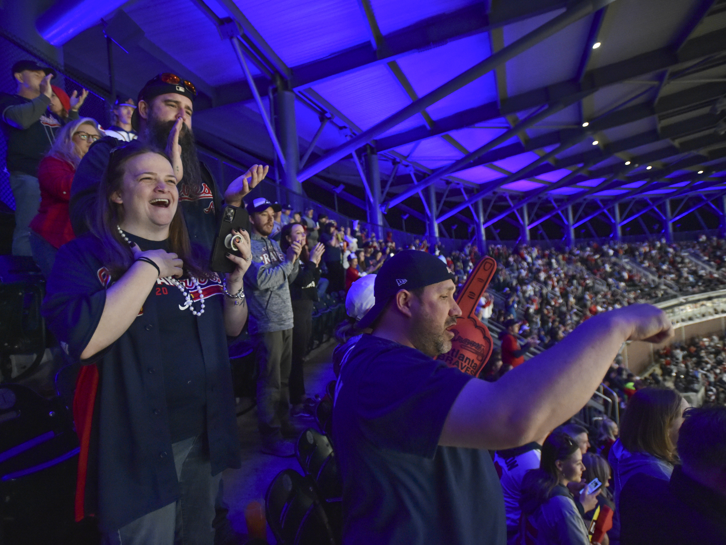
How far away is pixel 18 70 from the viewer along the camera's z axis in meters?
3.36

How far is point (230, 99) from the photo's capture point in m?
10.9

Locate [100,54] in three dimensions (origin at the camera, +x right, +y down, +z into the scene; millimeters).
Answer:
(-5953, -4936, 9803)

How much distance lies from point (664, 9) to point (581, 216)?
29956mm

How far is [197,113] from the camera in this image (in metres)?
11.5

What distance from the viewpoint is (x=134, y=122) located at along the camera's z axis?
1894 mm

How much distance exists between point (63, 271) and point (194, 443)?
2.26ft

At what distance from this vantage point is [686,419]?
1.84 metres

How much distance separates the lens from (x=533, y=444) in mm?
3244

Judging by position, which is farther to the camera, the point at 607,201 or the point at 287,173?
the point at 607,201

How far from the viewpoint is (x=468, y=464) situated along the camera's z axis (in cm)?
122

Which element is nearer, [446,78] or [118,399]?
[118,399]

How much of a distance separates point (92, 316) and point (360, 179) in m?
21.0

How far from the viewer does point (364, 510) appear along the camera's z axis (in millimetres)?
1227

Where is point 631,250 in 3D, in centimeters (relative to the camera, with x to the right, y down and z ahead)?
(1955, -156, 3212)

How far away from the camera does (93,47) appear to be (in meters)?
9.47

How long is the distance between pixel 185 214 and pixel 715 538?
7.46ft

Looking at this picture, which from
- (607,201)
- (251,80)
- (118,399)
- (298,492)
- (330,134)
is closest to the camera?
(118,399)

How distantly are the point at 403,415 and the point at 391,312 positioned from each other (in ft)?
1.64

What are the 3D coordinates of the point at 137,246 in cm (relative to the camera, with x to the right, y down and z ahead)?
(-71, -8, 137)

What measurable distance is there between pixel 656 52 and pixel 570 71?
253 cm

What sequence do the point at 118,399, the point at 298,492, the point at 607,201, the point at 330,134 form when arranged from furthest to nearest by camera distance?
the point at 607,201 > the point at 330,134 > the point at 298,492 > the point at 118,399

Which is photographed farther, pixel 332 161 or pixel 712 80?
pixel 712 80
